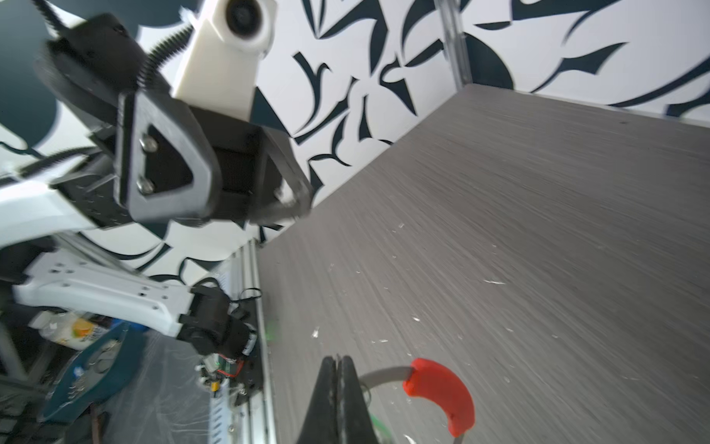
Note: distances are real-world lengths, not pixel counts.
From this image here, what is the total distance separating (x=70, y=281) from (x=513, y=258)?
0.613 m

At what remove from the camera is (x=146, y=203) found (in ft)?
0.420

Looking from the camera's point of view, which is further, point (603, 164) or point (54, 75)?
point (603, 164)

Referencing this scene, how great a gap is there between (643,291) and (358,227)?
40.5cm

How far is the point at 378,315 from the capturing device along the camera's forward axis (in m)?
0.418

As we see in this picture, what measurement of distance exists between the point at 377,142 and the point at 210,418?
700 mm

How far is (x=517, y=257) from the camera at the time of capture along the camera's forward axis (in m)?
0.379

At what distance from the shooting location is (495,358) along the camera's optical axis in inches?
12.54

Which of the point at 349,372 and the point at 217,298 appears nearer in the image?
the point at 349,372

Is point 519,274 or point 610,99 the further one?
point 610,99

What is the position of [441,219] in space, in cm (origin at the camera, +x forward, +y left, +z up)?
(47.7, -15.2, 0.4)

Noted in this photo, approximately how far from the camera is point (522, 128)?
0.521m

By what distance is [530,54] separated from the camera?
0.556 meters

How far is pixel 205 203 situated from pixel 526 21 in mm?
675

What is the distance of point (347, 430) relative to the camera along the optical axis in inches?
2.44

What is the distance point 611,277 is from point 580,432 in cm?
16.1

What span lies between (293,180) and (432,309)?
320 mm

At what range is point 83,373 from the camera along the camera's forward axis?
0.647 metres

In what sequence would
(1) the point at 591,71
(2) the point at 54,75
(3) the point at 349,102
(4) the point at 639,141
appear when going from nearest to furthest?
(2) the point at 54,75 → (4) the point at 639,141 → (1) the point at 591,71 → (3) the point at 349,102

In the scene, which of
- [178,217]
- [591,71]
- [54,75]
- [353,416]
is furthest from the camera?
[591,71]

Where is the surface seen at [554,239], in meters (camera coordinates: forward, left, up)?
(0.372, -0.269, -0.022)

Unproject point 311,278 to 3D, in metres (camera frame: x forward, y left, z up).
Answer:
(0.537, 0.094, -0.110)

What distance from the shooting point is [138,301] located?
366 millimetres
